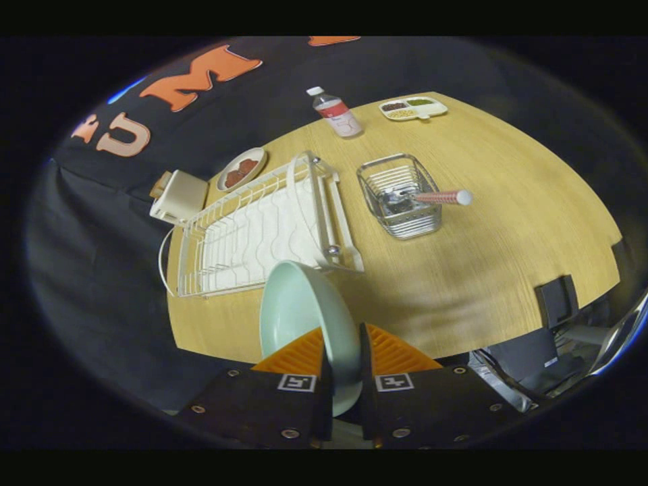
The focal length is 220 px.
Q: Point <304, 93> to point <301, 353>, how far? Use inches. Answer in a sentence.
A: Point <301, 353> lies at a distance from point <304, 93> of about 27.0 in.
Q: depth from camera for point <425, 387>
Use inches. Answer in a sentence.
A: From where the picture was taken, point <425, 387> is about 2.4 in away.
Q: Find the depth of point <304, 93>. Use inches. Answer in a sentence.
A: In this image, the depth of point <304, 93> is roughly 19.5 in.
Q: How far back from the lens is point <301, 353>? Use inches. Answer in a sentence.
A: Along the camera's viewing axis, point <301, 353> is 4.1 in out.
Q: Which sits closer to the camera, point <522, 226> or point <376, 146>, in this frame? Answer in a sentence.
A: For point <522, 226> versus point <376, 146>, closer to the camera is point <522, 226>.
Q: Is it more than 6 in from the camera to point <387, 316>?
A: Yes.
